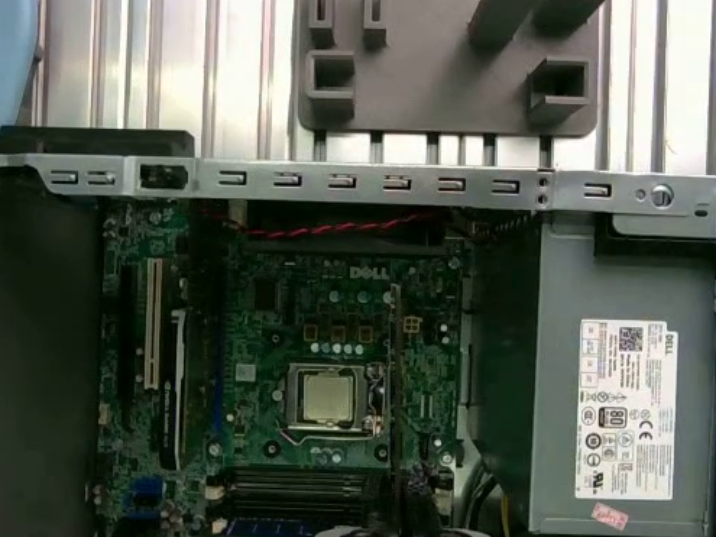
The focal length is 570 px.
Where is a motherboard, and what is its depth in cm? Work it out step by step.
Location: (253, 355)
Opposite edges: (99, 384), (458, 397)
Apparent size = sqrt((458 - 99)**2 + (397 - 384)**2) = 359 px
Physical size ~ 24.3 cm
Depth = focal length * physical size / apparent size = 570 * 24.3 / 359 = 38.6 cm
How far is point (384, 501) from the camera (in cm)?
14.4
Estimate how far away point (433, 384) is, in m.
0.388
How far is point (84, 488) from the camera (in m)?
0.368
